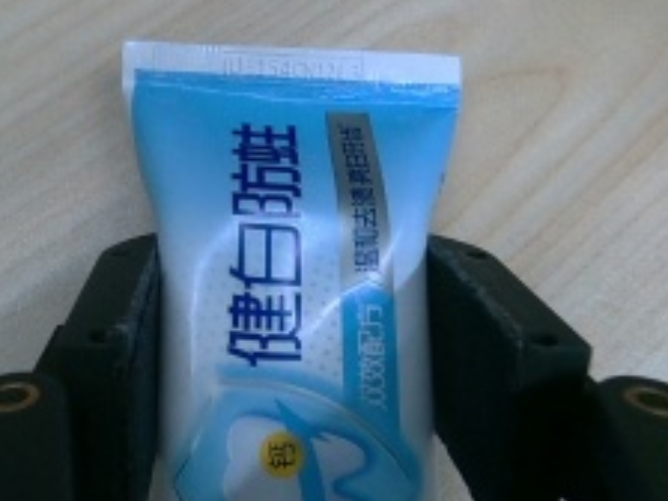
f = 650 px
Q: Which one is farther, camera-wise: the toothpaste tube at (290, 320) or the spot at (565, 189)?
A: The spot at (565, 189)
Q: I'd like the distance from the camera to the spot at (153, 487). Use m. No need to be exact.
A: 0.08 m
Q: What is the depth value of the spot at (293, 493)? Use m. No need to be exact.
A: 0.08 m
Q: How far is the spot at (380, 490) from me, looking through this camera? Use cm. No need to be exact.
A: 8 cm
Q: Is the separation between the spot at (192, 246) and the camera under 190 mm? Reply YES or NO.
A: YES
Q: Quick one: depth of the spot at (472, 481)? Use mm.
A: 81 mm
